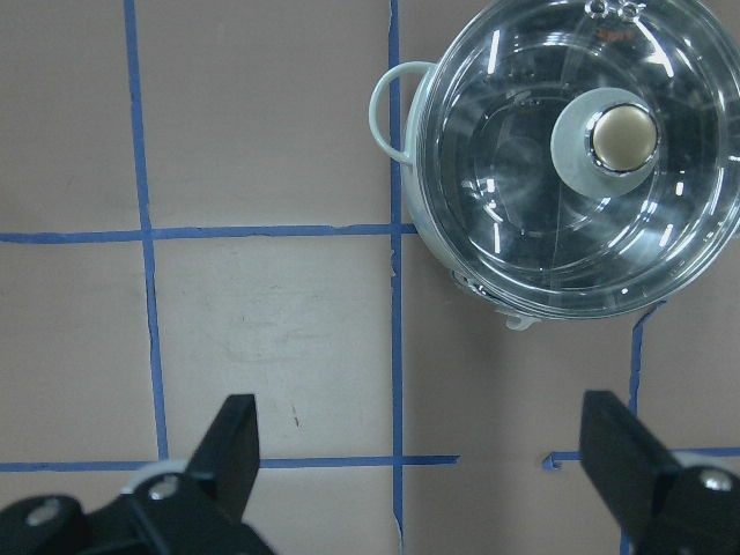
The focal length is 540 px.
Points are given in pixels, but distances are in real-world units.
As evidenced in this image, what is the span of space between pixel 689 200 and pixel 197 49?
43.4 centimetres

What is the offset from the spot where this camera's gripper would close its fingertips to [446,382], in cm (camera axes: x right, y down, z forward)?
(5.5, 6.7, 37.8)

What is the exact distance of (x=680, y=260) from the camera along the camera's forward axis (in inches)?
15.62

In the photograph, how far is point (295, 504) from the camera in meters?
0.55

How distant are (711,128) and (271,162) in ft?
1.18

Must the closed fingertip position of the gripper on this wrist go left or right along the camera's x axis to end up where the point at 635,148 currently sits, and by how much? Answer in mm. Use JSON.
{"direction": "right", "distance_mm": 137}

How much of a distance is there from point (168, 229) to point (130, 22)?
189 millimetres

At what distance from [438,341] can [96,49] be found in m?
0.42

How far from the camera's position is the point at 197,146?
1.652ft

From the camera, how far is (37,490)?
1.799 feet

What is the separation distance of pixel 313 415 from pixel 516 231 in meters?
0.27

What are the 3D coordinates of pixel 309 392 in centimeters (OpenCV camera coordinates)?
(-7.0, 11.6, 53.8)

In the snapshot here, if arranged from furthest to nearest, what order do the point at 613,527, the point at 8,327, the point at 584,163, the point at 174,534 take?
the point at 613,527 → the point at 8,327 → the point at 584,163 → the point at 174,534

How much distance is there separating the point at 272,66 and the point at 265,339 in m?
0.26

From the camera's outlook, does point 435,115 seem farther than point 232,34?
No

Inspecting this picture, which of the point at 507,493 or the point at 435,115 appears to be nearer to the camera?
the point at 435,115

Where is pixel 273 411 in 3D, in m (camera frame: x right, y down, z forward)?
(-0.106, 0.135, 0.540)

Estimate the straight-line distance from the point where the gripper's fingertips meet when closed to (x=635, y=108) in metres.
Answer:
0.25

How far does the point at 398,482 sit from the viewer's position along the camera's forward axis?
1.807 feet

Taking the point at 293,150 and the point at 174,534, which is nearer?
the point at 174,534

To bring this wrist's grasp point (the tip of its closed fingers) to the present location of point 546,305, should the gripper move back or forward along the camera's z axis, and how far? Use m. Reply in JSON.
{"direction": "forward", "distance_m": 0.224}

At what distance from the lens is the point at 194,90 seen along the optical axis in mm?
497

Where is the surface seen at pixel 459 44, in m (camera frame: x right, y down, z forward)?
(0.053, -0.154, 0.360)

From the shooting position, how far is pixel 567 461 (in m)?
0.55

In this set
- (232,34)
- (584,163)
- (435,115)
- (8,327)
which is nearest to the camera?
(584,163)

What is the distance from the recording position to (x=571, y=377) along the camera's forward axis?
53.8 cm

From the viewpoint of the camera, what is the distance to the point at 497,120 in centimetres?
41.6
